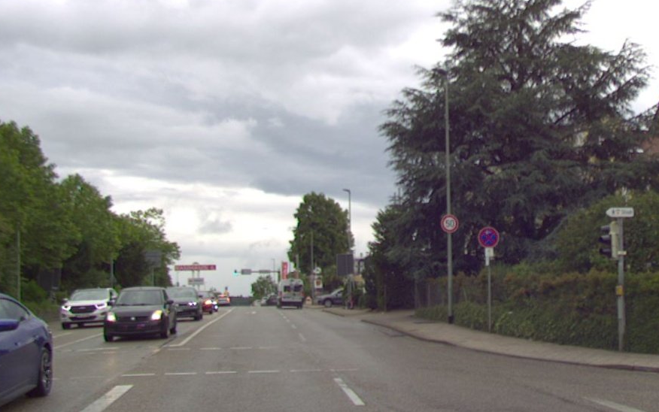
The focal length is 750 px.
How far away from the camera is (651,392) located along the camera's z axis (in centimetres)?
966

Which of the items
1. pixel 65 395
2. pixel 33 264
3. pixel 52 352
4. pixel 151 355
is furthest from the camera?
pixel 33 264

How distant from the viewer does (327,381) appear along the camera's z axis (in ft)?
37.4

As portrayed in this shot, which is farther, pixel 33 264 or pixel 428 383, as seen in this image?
pixel 33 264

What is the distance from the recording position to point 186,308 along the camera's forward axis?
3562cm

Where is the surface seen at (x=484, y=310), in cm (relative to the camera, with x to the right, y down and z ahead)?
(468, 306, 2208)

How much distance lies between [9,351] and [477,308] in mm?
15843

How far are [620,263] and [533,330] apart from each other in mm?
3739

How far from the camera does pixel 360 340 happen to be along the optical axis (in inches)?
821

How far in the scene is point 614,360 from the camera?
554 inches

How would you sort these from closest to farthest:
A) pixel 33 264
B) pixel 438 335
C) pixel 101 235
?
pixel 438 335 < pixel 33 264 < pixel 101 235

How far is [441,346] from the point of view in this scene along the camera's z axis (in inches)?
723

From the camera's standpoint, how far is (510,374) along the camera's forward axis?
12.2m

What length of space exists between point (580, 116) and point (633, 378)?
21.1 meters

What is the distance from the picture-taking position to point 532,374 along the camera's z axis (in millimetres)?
12007

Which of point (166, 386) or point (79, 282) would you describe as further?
point (79, 282)

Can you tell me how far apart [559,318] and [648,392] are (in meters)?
8.58

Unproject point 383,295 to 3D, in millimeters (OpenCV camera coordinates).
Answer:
(3100, 4898, 41936)

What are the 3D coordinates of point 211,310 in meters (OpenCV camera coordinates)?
(-7.17, 6.40, 48.28)

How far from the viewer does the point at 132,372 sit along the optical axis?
43.7ft

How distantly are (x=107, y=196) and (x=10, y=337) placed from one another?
201 feet

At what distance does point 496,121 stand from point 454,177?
274 centimetres
